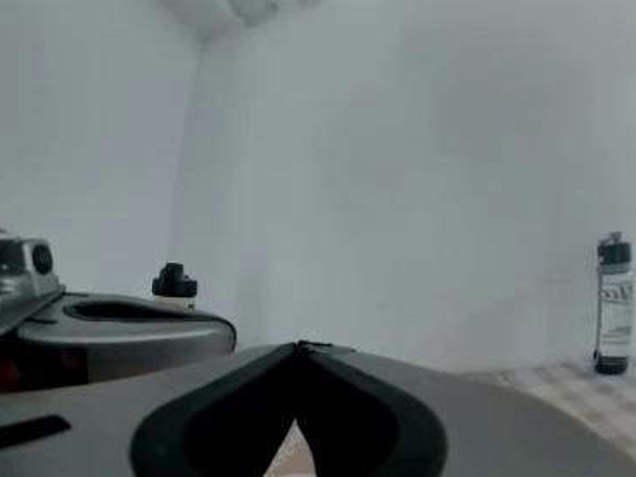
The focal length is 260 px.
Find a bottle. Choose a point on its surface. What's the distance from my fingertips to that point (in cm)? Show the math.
Where the fingertips would meet: pixel (278, 334), depth ~ 10.7 cm
Bottle: pixel (173, 289), depth ~ 43.3 cm
Ahead = object depth - fingertip depth = 43.3 - 10.7 = 32.6 cm
Right of the fingertips ~ -20.9 cm
Down from the fingertips ~ 8.6 cm
Straight-line distance = sqrt(ahead**2 + right**2 + down**2) = sqrt(32.6**2 + (-20.9)**2 + 8.6**2) = 39.7 cm
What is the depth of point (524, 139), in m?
0.489
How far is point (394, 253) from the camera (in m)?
0.544
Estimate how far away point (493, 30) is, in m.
0.560
